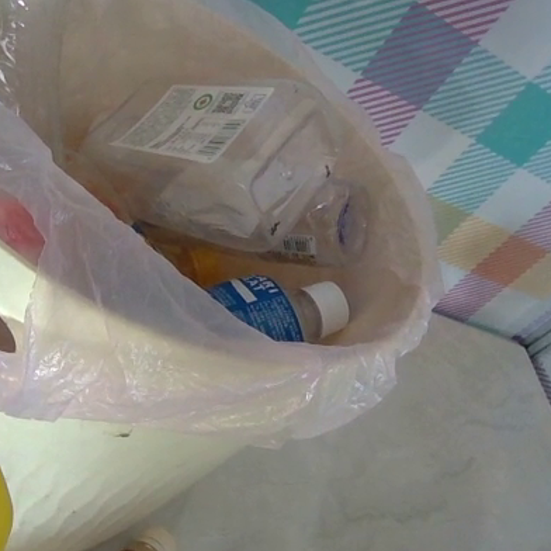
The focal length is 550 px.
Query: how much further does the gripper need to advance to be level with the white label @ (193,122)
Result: 24.1 cm
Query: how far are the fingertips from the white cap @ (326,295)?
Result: 21.9 cm
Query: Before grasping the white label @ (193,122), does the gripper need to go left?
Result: yes
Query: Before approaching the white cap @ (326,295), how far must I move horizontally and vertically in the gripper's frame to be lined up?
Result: right: 2.6 cm / down: 6.9 cm
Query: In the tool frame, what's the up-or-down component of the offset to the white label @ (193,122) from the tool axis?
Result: up: 1.9 cm
